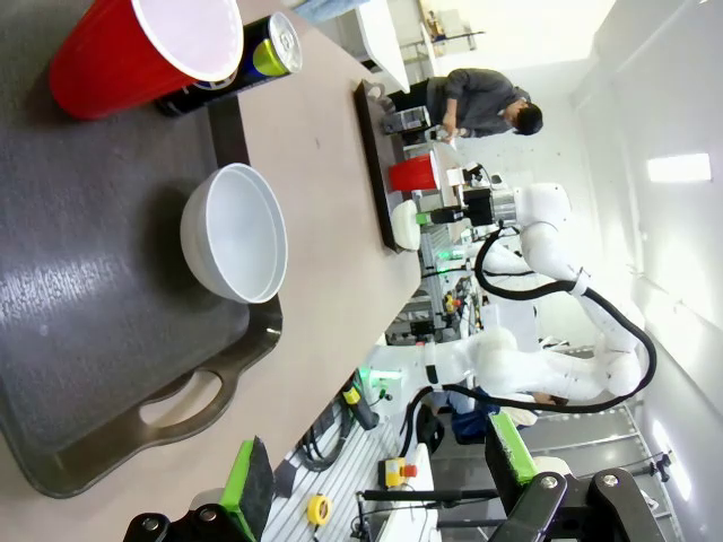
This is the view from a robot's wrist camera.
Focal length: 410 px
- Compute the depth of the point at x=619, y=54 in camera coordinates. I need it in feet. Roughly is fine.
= 10
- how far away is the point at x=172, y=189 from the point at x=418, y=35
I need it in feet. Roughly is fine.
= 17
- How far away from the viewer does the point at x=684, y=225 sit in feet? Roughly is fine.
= 9
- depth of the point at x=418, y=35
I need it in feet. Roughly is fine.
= 15
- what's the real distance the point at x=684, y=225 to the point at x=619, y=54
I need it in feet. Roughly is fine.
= 6
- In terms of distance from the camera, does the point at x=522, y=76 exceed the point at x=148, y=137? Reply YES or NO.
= YES
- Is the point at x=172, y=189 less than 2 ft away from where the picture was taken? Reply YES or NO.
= YES
